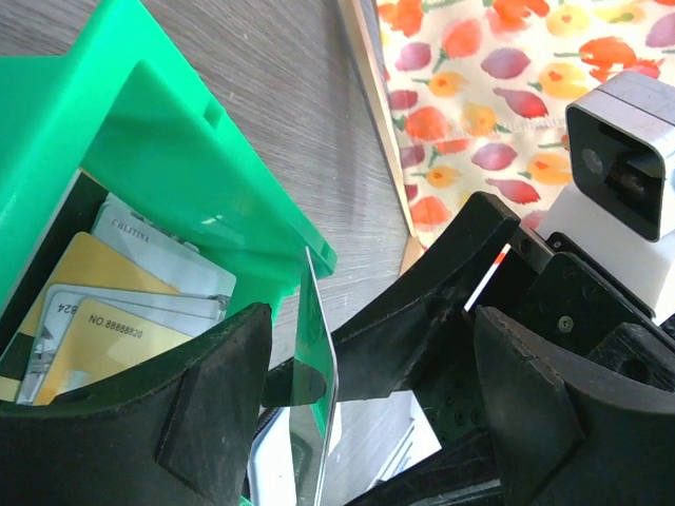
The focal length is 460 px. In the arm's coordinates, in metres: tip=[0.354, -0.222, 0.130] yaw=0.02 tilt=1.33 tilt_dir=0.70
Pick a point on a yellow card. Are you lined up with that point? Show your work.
Yellow card: pixel (113, 339)
Going straight down, the gripper lands at: (370, 310)
Error right in the picture ≈ -0.020 m
Error up in the picture ≈ -0.015 m
Picture right, in the arm's axes = (cos(yaw), sin(yaw)) = (cos(0.02), sin(0.02)) = (1.000, 0.020)
Picture up, in the arm's axes = (-sin(yaw), cos(yaw)) = (-0.020, 1.000)
Move = error right · picture right + error up · picture up = -0.020 · (1.000, 0.020) + (-0.015) · (-0.020, 1.000) = (-0.020, -0.015) m
Target = tip + move = (0.354, -0.222) + (-0.020, -0.015) = (0.334, -0.237) m
Length of the move = √((-0.020)² + (-0.015)²) = 0.025 m
Lined up (within 0.02 m)? 0.025 ≥ 0.02, so no
